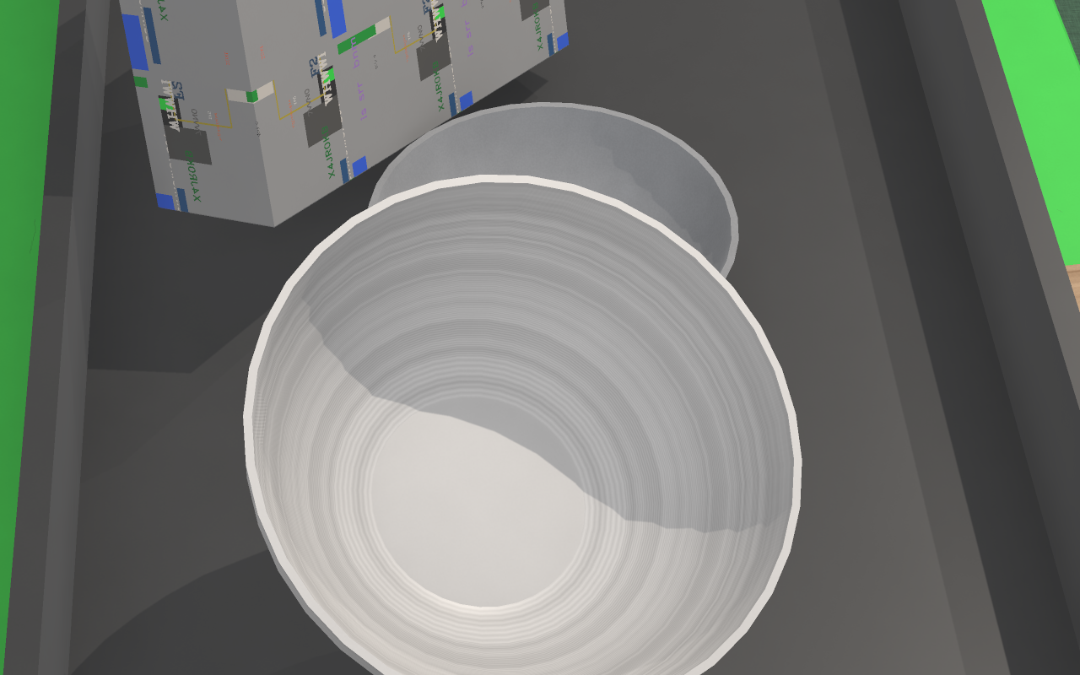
Query: Estimate the camera's range to the bowl at pixel column 520, row 438. Answer in millimetres.
Result: Approx. 978 mm
Query: Estimate, in the real 3D scene, the distance from the spot at pixel column 527, row 29 to the bowl at pixel column 520, row 438. Answer in millimetres.
Result: Approx. 260 mm
Query: What's the depth of the spot at pixel column 947, row 626 in this frame (millimetres)?
Result: Approx. 989 mm
Query: Report the depth value at the spot at pixel column 72, row 391. Answer in millimetres.
Result: Approx. 1015 mm
Query: What's the range from the camera to the spot at pixel column 527, row 29 (millimetres)?
Result: Approx. 1170 mm
Query: What distance separates the spot at pixel column 1034, row 472 from the spot at pixel column 947, row 626 (millimetres)?
Result: Approx. 86 mm
Query: Estimate the camera's range to the spot at pixel column 341, row 537. Answer in millimetres.
Result: Approx. 941 mm
